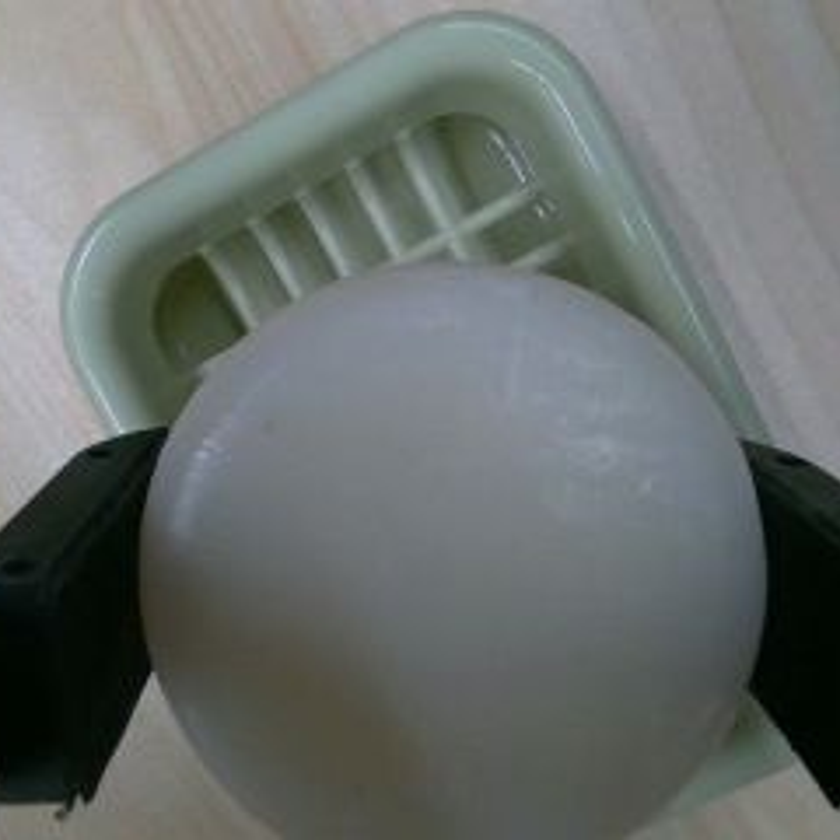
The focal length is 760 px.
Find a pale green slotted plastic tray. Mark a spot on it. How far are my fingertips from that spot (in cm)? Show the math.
Where the fingertips would meet: pixel (416, 463), depth ≈ 11.2 cm
Pale green slotted plastic tray: pixel (141, 264), depth ≈ 11.0 cm
Ahead = object depth - fingertip depth = 11.0 - 11.2 = -0.2 cm
Right of the fingertips ≈ -4.0 cm
Down from the fingertips ≈ -2.9 cm
Total distance = √(ahead² + right² + down²) = √((-0.2)² + (-4.0)² + (-2.9)²) = 4.9 cm
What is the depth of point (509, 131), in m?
0.110
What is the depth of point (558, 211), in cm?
11.2
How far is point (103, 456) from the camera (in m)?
0.091
